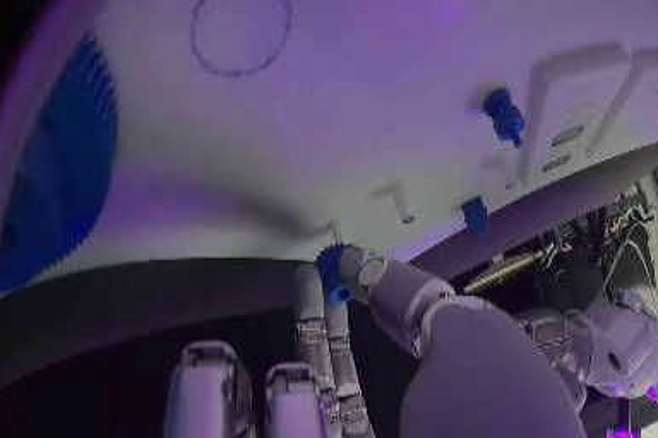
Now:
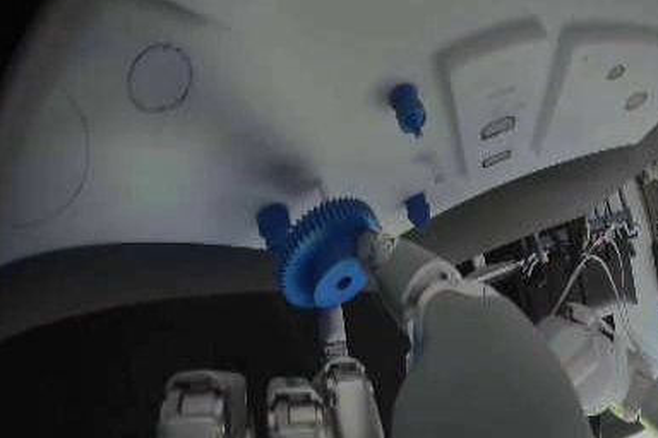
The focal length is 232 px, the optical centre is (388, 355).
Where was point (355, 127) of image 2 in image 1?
[447, 130]
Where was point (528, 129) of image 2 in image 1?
[589, 136]
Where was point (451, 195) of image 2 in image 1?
[507, 196]
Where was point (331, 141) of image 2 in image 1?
[420, 143]
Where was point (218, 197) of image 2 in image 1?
[287, 203]
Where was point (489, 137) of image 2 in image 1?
[557, 144]
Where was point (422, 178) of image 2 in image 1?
[486, 183]
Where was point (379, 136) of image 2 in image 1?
[464, 140]
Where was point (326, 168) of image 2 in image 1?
[406, 173]
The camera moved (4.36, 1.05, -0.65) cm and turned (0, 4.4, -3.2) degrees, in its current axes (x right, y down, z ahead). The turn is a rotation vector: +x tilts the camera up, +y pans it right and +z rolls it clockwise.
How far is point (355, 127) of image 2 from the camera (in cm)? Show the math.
In image 1: (447, 130)
Lens distortion: too large to triangulate
Depth by eye ~ 9.9 cm
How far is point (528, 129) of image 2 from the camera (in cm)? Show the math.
In image 1: (589, 136)
Lens distortion: too large to triangulate
Depth by eye ~ 11.6 cm
